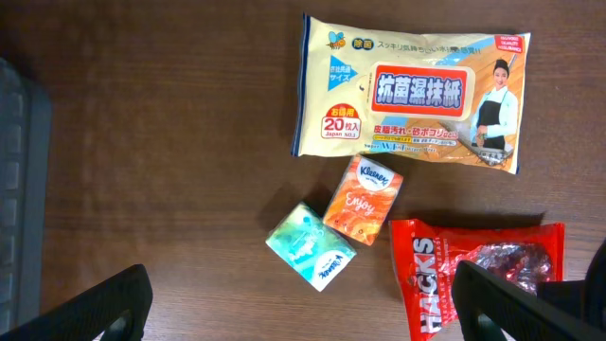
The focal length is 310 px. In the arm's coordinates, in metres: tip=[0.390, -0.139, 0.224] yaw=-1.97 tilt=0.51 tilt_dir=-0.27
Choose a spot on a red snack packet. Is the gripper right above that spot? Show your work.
Red snack packet: pixel (518, 254)
Where the gripper would land: (317, 216)
Gap right in the picture ≈ 0.181 m
Gap up in the picture ≈ -0.031 m
Picture right, in the arm's axes = (cos(yaw), sin(yaw)) = (cos(-1.97), sin(-1.97)) = (-0.389, -0.921)
Picture up, in the arm's axes = (-sin(yaw), cos(yaw)) = (0.921, -0.389)
Move = gap right × picture right + gap up × picture up = 0.181 × (-0.389, -0.921) + (-0.031) × (0.921, -0.389) = (-0.099, -0.155) m
Target = tip + move = (0.390, -0.139) + (-0.099, -0.155) = (0.291, -0.294) m
Distance to move = √((-0.099)² + (-0.155)²) = 0.184 m
Lined up (within 0.02 m)? 0.184 ≥ 0.02, so no
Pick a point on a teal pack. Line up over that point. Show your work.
Teal pack: pixel (308, 244)
Where the gripper would land: (317, 216)
Gap right in the picture ≈ -0.009 m
Gap up in the picture ≈ -0.028 m
Picture right, in the arm's axes = (cos(yaw), sin(yaw)) = (cos(-1.97), sin(-1.97)) = (-0.389, -0.921)
Picture up, in the arm's axes = (-sin(yaw), cos(yaw)) = (0.921, -0.389)
Move = gap right × picture right + gap up × picture up = -0.009 × (-0.389, -0.921) + (-0.028) × (0.921, -0.389) = (-0.022, 0.019) m
Target = tip + move = (0.390, -0.139) + (-0.022, 0.019) = (0.368, -0.120) m
Distance to move = √((-0.022)² + 0.019²) = 0.029 m
Lined up before moving (within 0.02 m)? 0.029 ≥ 0.02, so no
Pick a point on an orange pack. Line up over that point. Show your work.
Orange pack: pixel (369, 188)
Where the gripper would land: (317, 216)
Gap right in the picture ≈ 0.049 m
Gap up in the picture ≈ 0.027 m
Picture right, in the arm's axes = (cos(yaw), sin(yaw)) = (cos(-1.97), sin(-1.97)) = (-0.389, -0.921)
Picture up, in the arm's axes = (-sin(yaw), cos(yaw)) = (0.921, -0.389)
Move = gap right × picture right + gap up × picture up = 0.049 × (-0.389, -0.921) + 0.027 × (0.921, -0.389) = (0.006, -0.056) m
Target = tip + move = (0.390, -0.139) + (0.006, -0.056) = (0.396, -0.195) m
Distance to move = √(0.006² + (-0.056)²) = 0.056 m
Lined up before moving (within 0.02 m)? 0.056 ≥ 0.02, so no
